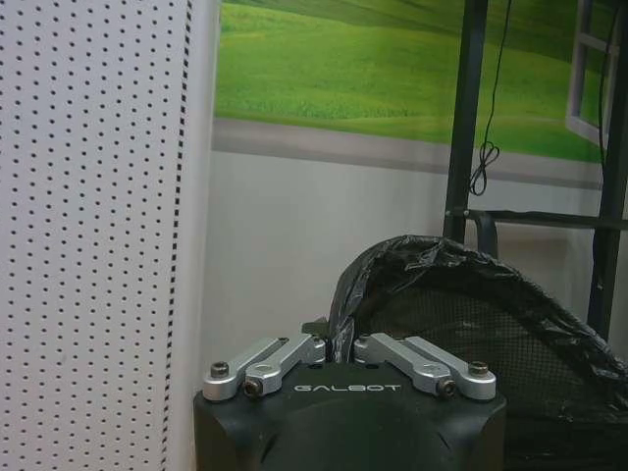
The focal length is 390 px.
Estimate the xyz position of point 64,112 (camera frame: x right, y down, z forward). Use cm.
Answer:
(-28.6, -14.7, 43.5)

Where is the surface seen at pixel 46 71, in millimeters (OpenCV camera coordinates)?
(-301, -191, 428)

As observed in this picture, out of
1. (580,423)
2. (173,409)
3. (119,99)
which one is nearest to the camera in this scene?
(580,423)

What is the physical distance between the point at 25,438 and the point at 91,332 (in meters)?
0.14

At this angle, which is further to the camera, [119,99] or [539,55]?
[539,55]

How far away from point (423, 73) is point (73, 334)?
1.03 metres

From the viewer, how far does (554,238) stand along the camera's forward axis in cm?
120.6

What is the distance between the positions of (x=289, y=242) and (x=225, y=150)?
28.8 centimetres

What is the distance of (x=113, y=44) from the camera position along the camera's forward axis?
44.0 cm

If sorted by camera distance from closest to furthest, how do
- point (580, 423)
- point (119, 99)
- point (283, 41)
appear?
point (580, 423), point (119, 99), point (283, 41)

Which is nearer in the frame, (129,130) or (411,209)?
(129,130)

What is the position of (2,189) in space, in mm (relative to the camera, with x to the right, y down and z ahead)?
(-350, -58, 428)

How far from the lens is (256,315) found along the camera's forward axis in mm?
1026

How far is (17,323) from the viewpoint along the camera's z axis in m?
0.44

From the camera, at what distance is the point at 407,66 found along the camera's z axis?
1.06 metres

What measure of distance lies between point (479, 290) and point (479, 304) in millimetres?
12

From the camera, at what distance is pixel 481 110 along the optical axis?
1115 millimetres

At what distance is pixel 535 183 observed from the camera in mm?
1175

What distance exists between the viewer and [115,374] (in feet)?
1.53

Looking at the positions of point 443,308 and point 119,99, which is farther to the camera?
point 119,99

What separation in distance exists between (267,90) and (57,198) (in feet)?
2.18

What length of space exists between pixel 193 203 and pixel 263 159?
538mm

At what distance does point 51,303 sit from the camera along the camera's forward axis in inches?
17.58
